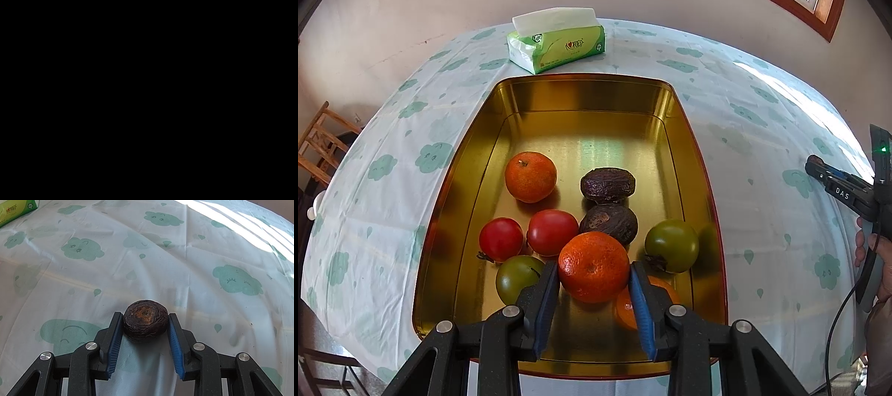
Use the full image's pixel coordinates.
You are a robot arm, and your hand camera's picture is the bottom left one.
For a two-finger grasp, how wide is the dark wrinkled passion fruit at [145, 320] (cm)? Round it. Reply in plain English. Looks like 3 cm.
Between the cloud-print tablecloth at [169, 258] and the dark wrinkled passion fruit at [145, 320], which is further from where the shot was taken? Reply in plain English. The farther one is the cloud-print tablecloth.
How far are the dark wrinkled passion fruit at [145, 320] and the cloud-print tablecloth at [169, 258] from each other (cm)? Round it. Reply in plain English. Roughly 9 cm.
